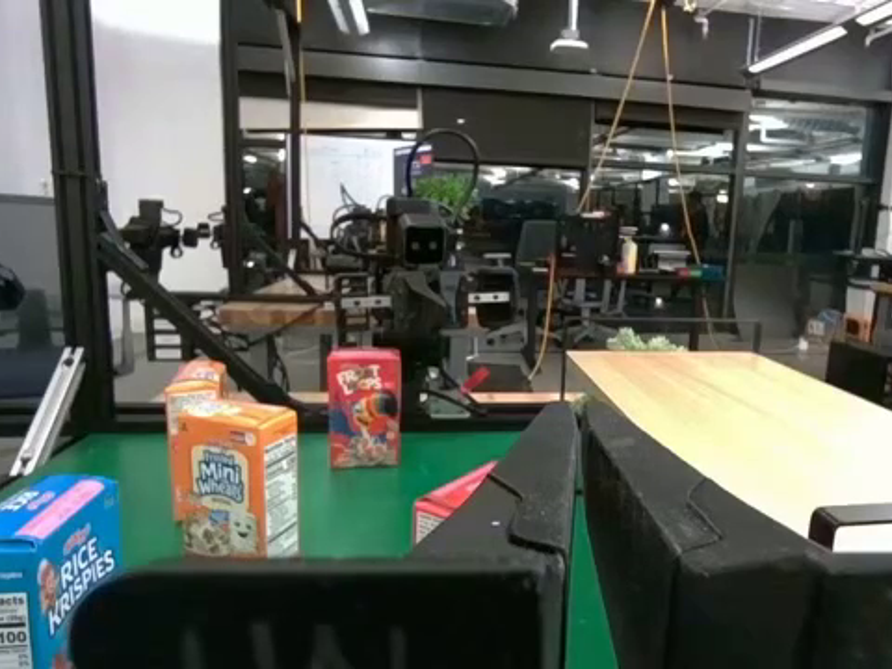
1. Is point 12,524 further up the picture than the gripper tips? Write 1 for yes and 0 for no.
0.
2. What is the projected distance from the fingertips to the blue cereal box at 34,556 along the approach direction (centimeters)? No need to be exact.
That'd be 11 centimeters.
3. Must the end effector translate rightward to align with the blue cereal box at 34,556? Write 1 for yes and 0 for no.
0
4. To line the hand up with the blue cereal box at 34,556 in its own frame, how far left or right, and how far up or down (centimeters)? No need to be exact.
You'd move 23 centimeters to the left and 13 centimeters down.
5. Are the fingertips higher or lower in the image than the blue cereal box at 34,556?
In the image, the fingertips appear higher than the blue cereal box at 34,556.
